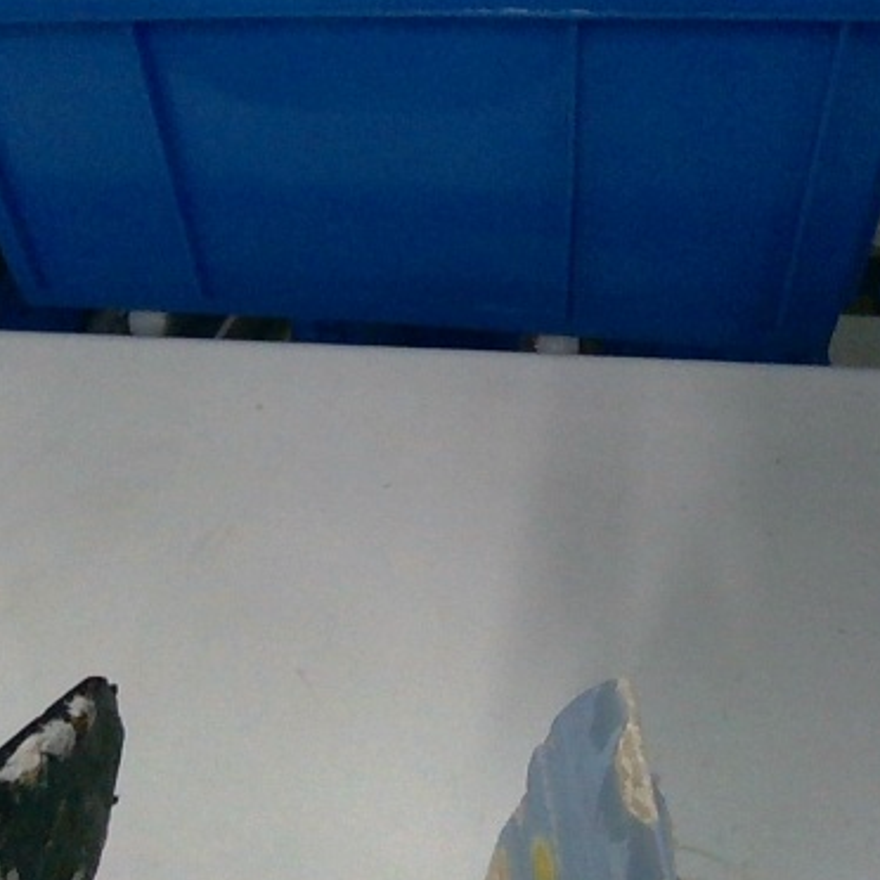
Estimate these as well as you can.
remaining gripper advance to the shallow blue plastic tray seen at (533,117) (mm) = 325
L/R of the shallow blue plastic tray seen at (533,117) w.r.t. gripper = right
wrist cam up-down from the gripper's centerline to the shallow blue plastic tray seen at (533,117) (mm; positive means up) = 7
